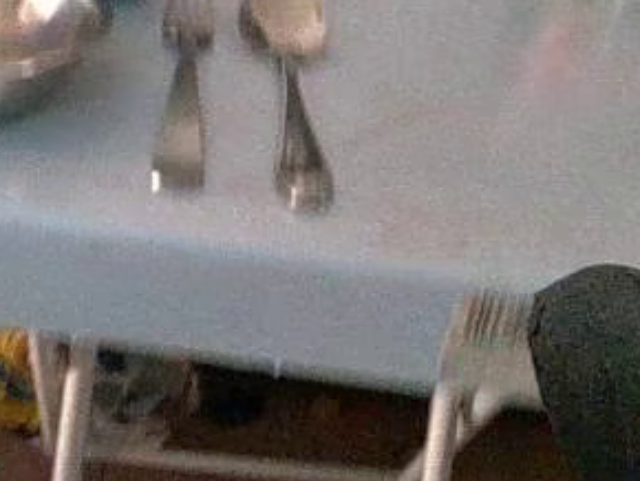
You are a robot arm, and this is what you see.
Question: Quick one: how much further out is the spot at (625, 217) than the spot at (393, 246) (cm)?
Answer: 4.6cm

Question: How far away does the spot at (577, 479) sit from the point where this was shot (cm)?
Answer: 9.7cm

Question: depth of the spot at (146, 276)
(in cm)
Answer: 22.8cm

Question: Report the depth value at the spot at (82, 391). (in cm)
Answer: 70.8cm

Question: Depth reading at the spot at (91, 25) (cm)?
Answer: 28.6cm

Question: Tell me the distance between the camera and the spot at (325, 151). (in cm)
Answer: 29.6cm

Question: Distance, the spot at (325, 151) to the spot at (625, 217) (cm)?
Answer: 9.6cm

